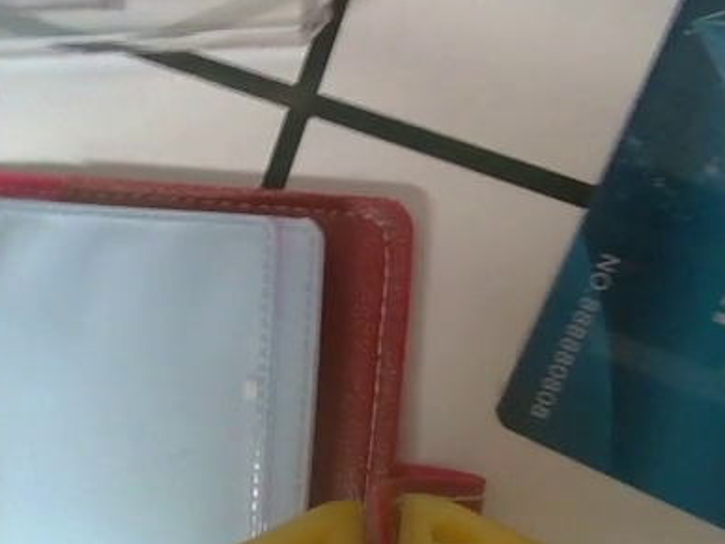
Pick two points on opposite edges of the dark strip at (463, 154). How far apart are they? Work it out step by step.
Actual size ≈ 4.5 cm
Edge pixels: (313, 104), (590, 196)
Size in the image = √((590 − 313)² + (196 − 104)²) = 292 px
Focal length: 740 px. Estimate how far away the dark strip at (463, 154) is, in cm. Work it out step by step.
Distance from the camera = focal length × actual size ÷ size in the image = 740 × 4.5 ÷ 292 = 11.4 cm
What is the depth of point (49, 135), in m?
0.126
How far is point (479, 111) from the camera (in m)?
0.114
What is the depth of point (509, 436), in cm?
11.4
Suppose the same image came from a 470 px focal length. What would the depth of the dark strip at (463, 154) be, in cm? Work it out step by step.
Distance from the camera = focal length × actual size ÷ size in the image = 470 × 4.5 ÷ 292 = 7.2 cm
